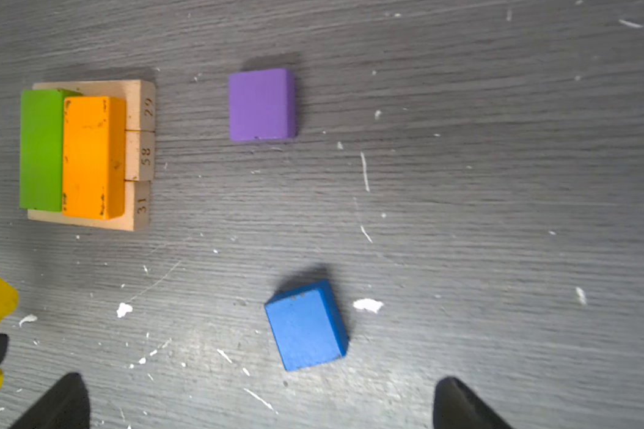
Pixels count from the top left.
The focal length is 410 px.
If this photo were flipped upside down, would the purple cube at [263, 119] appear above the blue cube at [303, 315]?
no
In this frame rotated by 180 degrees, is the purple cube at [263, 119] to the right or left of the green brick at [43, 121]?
left
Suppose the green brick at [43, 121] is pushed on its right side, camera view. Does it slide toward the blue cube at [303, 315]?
no
